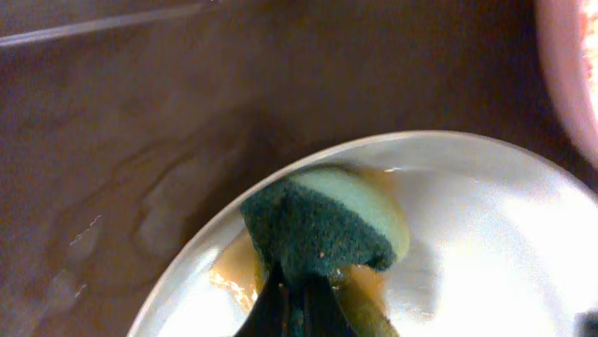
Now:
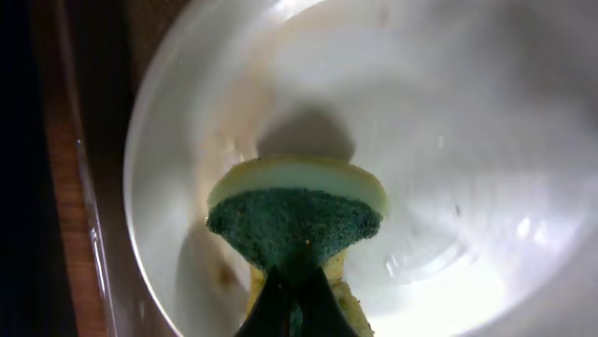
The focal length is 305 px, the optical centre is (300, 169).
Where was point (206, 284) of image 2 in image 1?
out of view
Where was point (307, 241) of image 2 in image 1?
moved
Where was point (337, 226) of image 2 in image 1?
moved
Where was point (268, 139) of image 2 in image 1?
out of view
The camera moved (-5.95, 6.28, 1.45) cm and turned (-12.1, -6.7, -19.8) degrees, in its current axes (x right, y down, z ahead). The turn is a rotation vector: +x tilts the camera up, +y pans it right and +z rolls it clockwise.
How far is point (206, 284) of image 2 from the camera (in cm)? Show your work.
In image 1: out of view, so can't triangulate
Depth by eye ≈ 11.8 cm
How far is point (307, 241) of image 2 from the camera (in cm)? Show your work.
In image 1: it moved, so can't triangulate
Depth by eye ≈ 8.7 cm
